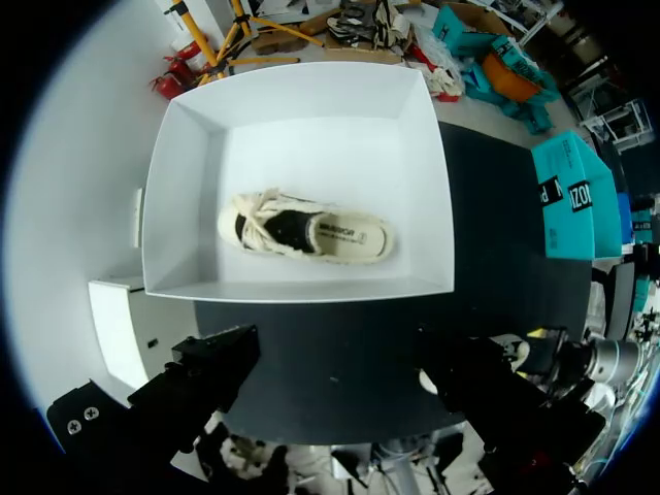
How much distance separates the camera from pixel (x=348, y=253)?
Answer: ~0.317 m
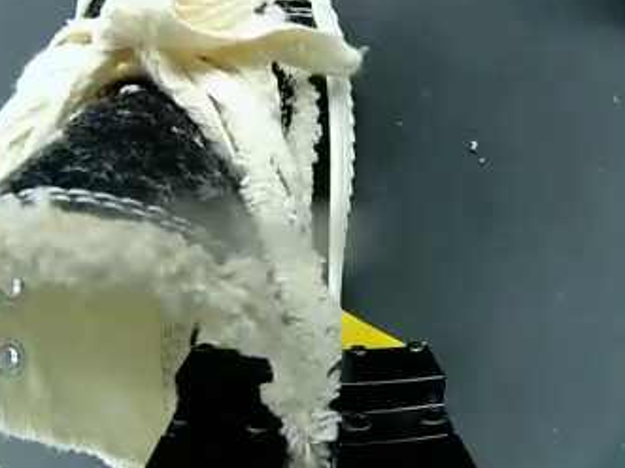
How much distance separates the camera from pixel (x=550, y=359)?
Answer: ~0.162 m
